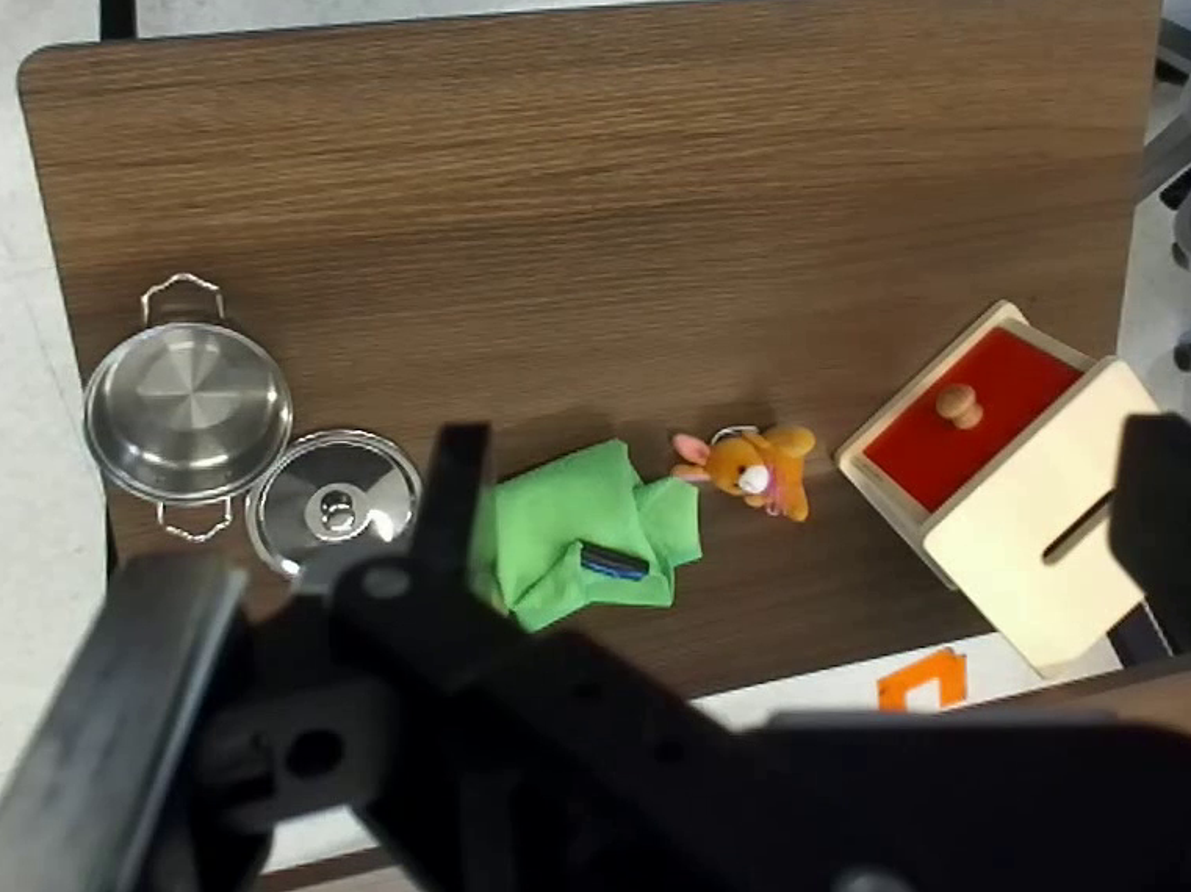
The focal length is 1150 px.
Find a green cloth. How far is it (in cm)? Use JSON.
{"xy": [586, 529], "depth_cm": 66.1}
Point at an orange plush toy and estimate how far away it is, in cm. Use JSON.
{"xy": [755, 467], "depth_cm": 67.7}
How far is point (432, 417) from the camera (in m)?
0.648
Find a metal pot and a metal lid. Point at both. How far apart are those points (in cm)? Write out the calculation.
Metal pot: at (188, 412), depth ≈ 60.8 cm
Metal lid: at (335, 501), depth ≈ 64.5 cm
Gap in the image plane ≈ 8.6 cm
Depth gap = 64.5 − 60.8 = 3.7 cm
Distance = √(gap in the image plane² + depth gap²) = √(8.6² + 3.7²) = 9.4 cm
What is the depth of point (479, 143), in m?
0.603
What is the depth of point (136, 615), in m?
0.102
